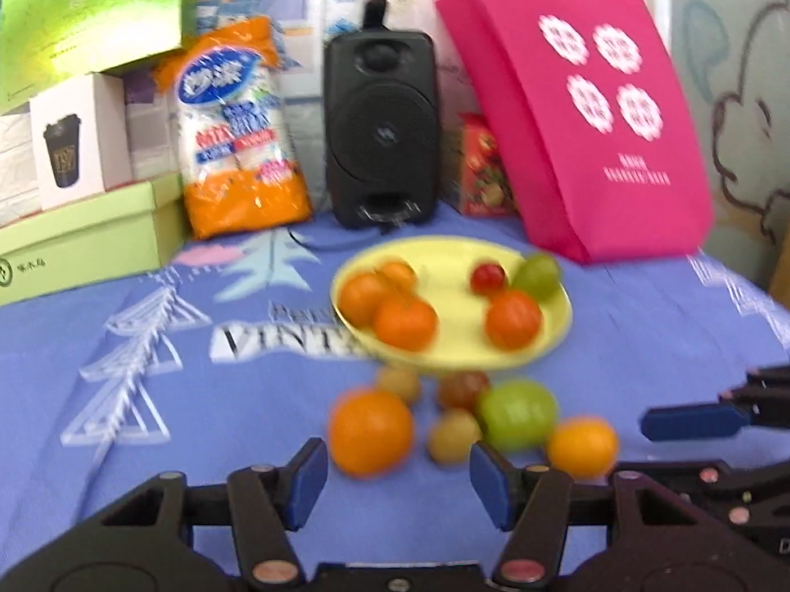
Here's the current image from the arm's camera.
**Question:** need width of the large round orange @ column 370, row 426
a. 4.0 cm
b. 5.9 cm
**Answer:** a.

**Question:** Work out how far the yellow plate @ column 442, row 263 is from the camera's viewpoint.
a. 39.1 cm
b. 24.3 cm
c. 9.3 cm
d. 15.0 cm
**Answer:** a.

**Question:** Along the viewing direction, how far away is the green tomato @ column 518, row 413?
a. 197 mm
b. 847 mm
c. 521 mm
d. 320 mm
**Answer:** a.

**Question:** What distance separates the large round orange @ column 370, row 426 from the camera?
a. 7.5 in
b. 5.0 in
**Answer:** a.

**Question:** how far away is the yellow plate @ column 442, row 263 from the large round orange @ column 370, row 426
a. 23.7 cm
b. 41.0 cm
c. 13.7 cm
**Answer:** a.

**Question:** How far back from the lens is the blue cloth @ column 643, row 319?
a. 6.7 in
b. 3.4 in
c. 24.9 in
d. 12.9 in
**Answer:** d.

